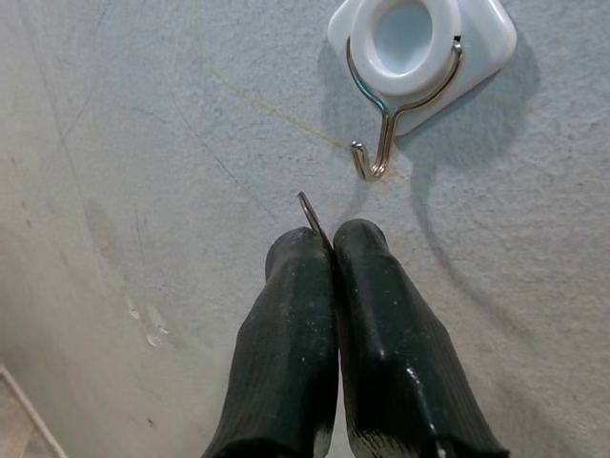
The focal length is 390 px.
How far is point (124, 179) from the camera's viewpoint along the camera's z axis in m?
0.243

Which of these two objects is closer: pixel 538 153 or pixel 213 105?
pixel 538 153

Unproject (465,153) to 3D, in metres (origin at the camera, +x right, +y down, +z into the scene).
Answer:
(0.049, -0.020, 0.115)

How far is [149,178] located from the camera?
22.5 centimetres

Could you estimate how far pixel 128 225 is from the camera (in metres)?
0.258

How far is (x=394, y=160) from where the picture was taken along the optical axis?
130mm

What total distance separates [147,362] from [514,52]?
12.75 inches

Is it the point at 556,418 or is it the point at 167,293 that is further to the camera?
the point at 167,293

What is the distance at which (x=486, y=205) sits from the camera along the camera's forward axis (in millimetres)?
117

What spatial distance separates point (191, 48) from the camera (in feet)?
0.563

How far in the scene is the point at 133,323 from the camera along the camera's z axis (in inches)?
12.06

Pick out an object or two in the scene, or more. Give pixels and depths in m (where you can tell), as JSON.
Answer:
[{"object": "key ring", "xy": [307, 213]}, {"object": "empty wall hook", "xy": [381, 154], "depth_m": 0.130}]

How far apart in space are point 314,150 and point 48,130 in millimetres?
244

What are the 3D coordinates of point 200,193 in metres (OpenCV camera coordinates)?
(-0.053, -0.014, 0.201)

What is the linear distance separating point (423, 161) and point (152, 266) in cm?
19.6

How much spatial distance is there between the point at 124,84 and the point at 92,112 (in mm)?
45

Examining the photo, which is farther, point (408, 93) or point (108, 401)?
point (108, 401)

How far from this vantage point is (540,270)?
0.369 feet
